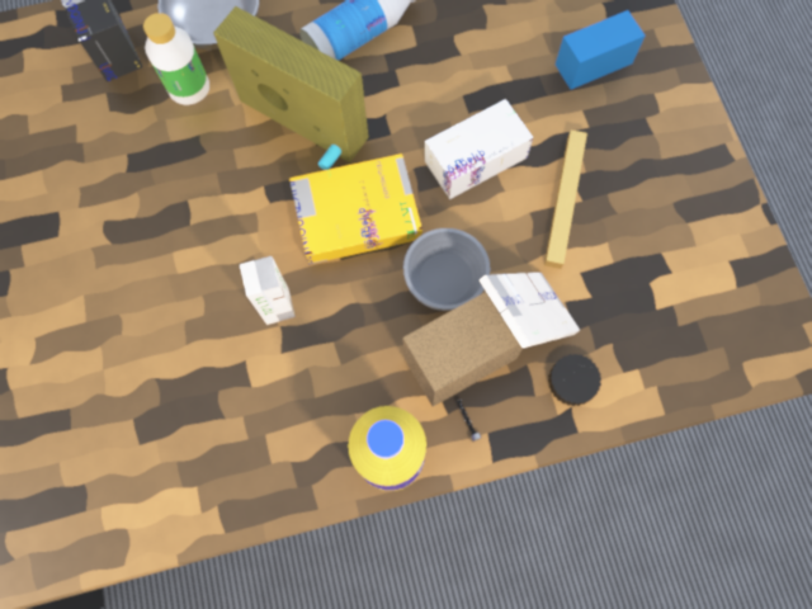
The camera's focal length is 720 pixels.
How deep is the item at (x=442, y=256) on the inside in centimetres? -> 3 centimetres.
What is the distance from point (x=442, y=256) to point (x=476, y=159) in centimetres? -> 11 centimetres.
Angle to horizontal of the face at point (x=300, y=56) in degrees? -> 0 degrees.
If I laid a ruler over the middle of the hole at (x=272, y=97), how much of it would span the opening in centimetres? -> 4 centimetres.
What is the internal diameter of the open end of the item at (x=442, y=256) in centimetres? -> 8 centimetres.
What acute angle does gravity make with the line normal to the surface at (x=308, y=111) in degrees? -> 90 degrees.
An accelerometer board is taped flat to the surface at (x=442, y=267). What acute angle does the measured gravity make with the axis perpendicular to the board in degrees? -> 0 degrees.
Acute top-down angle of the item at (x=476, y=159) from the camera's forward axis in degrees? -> 62 degrees.
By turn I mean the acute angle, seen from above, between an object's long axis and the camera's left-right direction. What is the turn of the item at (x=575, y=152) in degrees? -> 77 degrees.
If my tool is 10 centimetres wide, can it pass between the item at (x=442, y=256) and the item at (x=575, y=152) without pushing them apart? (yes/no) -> No.
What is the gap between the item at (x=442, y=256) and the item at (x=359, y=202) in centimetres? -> 1 centimetre.
